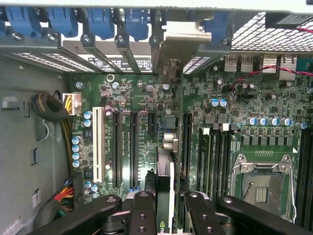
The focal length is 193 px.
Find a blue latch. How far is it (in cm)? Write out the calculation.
Position in the image: (100, 22)
Opposite edges: (89, 25), (112, 21)
Apparent size = sqrt((112 - 89)^2 + (25 - 21)^2) = 23 px
Actual size ≈ 1.2 cm
Distance = focal length * actual size / apparent size = 193 * 1.2 / 23 = 10.1 cm
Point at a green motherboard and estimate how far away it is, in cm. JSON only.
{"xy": [146, 97], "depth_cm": 22.5}
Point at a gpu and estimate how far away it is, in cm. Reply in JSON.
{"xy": [165, 195], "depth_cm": 12.4}
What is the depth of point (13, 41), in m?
0.112
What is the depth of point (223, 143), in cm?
22.6
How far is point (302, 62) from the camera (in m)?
0.213
